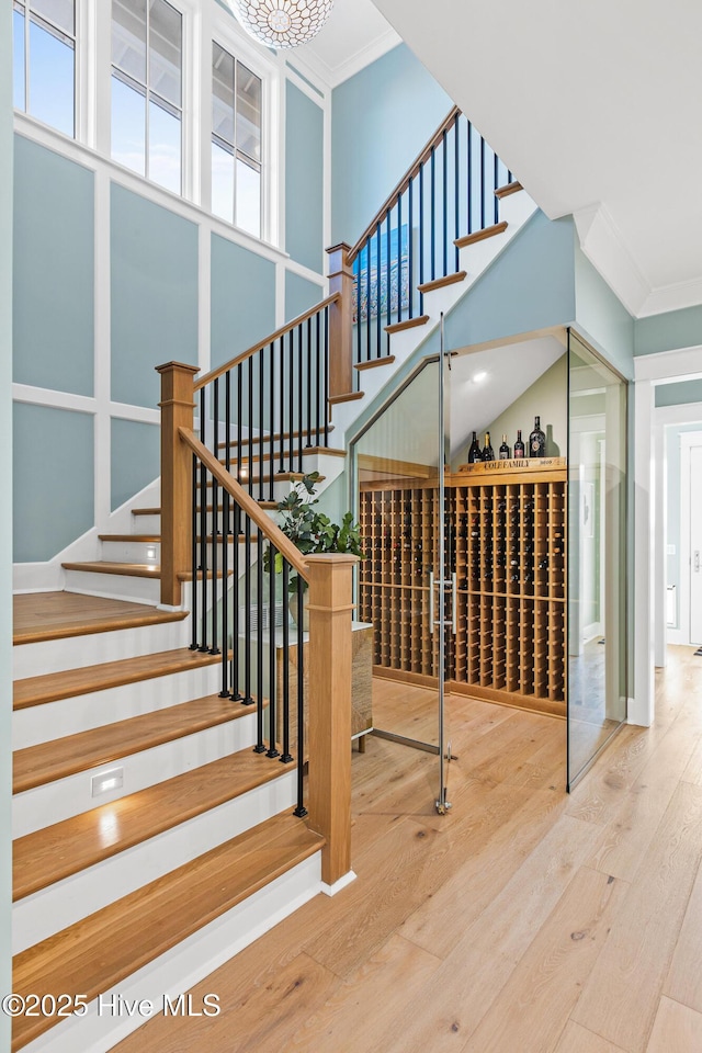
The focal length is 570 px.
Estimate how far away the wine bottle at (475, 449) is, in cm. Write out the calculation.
Edges: (474, 431), (474, 463)
Real size: about 25.1 cm
Apparent size = 463 - 431 = 32 px
Depth = focal length * real size / apparent size = 570 * 25.1 / 32 = 447.1 cm
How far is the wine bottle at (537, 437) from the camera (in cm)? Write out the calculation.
Edges: (537, 416), (537, 458)
Real size: about 31.9 cm
Apparent size = 458 - 416 = 42 px
Depth = focal length * real size / apparent size = 570 * 31.9 / 42 = 432.9 cm
